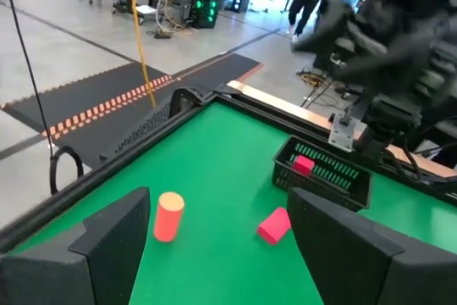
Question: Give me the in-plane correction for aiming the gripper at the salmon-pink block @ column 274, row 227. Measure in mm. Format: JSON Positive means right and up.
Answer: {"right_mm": 103, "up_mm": -172}

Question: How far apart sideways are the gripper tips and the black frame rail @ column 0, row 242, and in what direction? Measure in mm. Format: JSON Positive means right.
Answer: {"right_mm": -219}

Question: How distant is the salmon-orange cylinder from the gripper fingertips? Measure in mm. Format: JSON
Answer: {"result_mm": 217}

